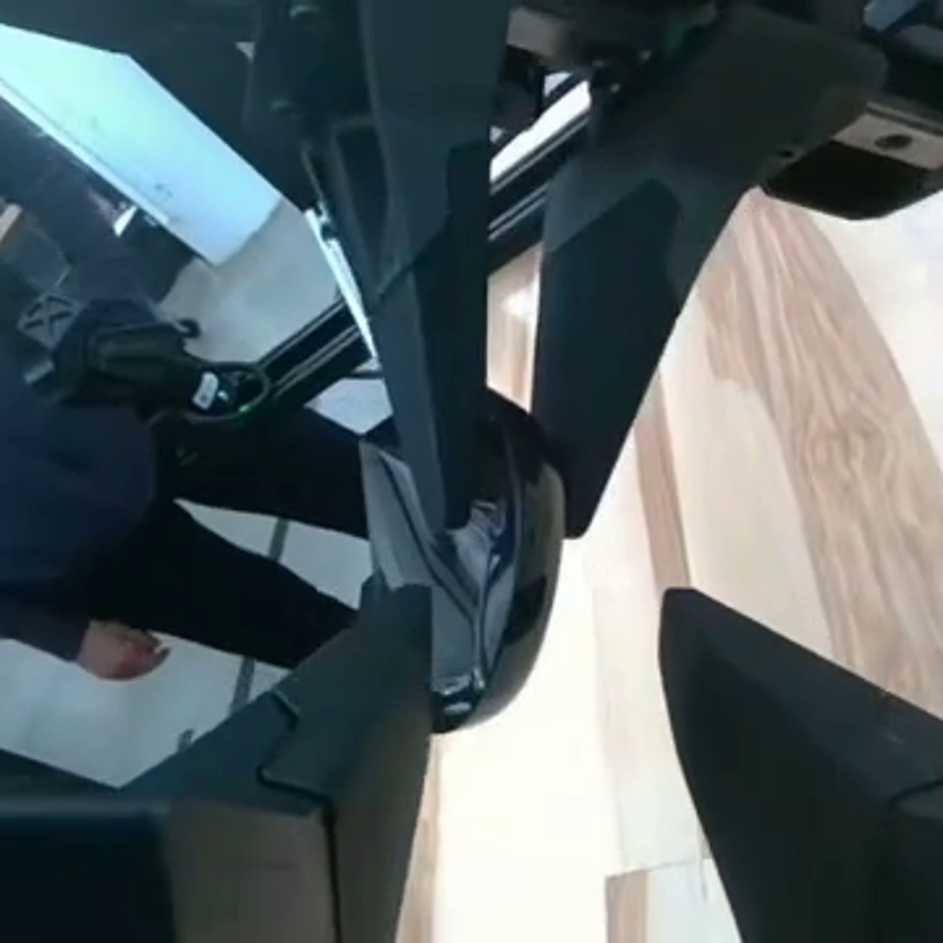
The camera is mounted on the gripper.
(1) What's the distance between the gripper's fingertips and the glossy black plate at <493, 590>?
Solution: 1.4 centimeters
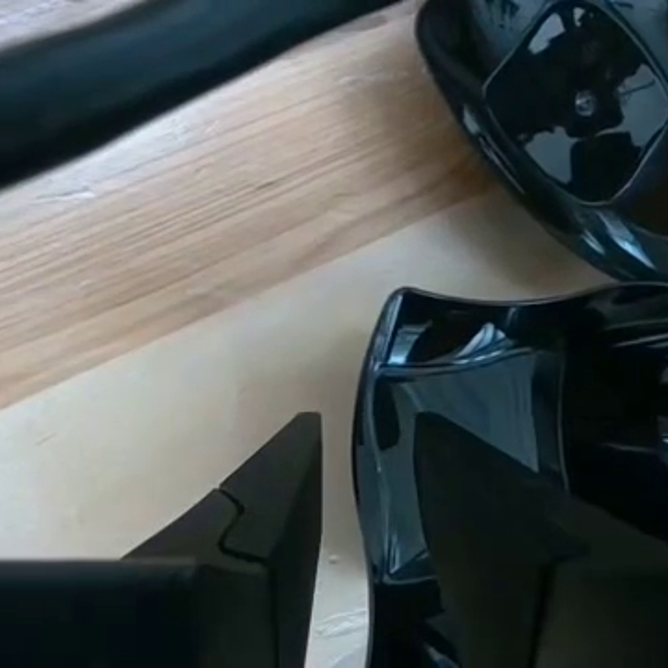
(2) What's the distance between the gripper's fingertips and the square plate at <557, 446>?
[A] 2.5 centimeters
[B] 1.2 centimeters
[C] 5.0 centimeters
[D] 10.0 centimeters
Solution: C
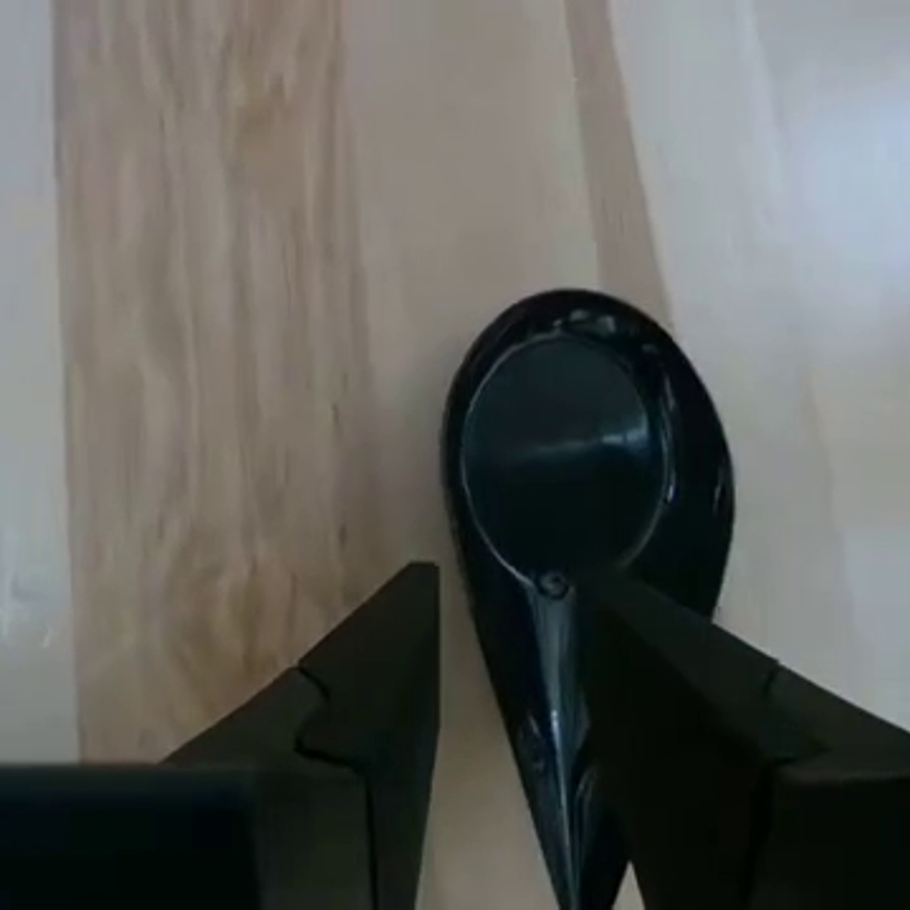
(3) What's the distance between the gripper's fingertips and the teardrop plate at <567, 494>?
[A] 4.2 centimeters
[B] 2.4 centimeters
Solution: B
